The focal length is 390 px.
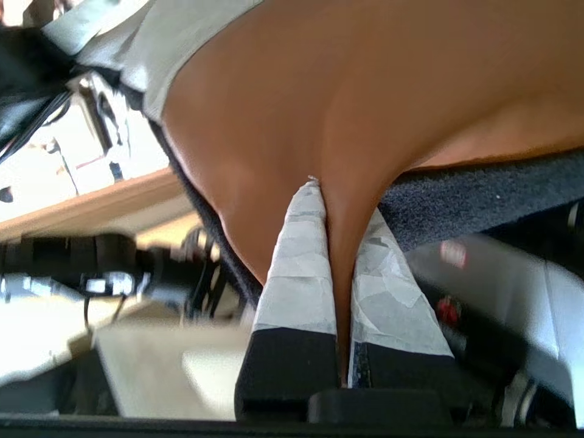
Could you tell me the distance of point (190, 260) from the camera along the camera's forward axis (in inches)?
20.70

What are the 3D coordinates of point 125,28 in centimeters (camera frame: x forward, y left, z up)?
(33.1, 13.9, 16.0)

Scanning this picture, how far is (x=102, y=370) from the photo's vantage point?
517mm

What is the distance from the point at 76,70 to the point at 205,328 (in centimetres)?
35.3

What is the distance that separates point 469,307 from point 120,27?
0.433 meters

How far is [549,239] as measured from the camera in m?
0.354

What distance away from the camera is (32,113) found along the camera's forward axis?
1.188 ft

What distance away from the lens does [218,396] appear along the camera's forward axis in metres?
0.488

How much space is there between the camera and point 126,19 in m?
0.332

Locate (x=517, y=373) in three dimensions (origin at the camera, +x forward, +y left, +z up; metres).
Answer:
(0.402, -0.231, -0.158)

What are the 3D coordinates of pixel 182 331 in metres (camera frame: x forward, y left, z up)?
(0.548, 0.152, -0.156)

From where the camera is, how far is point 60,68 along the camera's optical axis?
35.0 cm

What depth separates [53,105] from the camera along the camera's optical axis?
0.362 m

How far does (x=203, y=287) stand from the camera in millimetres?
531
